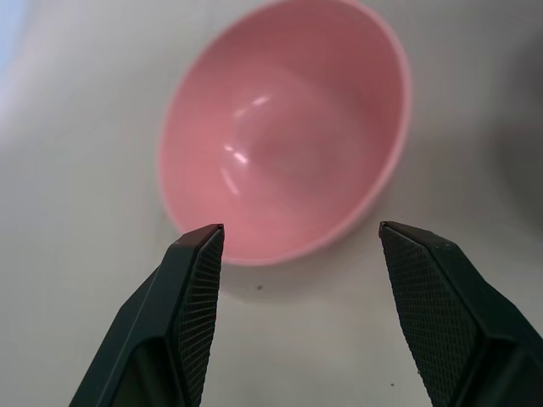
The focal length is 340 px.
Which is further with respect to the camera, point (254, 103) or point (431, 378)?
point (254, 103)

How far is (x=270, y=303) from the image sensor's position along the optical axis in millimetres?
197

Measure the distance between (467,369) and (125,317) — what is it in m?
0.064

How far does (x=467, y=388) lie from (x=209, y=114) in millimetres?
203

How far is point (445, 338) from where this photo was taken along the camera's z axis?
0.066 m

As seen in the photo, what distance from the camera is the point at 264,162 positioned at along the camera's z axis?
21.8 cm

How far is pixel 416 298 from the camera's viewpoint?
0.079 meters

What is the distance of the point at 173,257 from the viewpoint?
7.4cm

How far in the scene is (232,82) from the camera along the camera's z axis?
8.61 inches

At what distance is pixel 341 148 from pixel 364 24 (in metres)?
0.064

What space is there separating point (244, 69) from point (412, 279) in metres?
0.177

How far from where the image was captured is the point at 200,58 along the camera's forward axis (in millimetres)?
209

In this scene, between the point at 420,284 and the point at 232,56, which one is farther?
the point at 232,56

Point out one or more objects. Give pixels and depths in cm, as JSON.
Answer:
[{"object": "pink bowl", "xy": [285, 128], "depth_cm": 21.5}]

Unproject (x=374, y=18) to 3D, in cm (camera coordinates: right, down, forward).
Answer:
(4.6, -8.3, 14.7)

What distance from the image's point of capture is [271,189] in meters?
0.212

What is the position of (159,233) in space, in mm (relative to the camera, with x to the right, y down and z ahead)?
(-89, 23, 264)
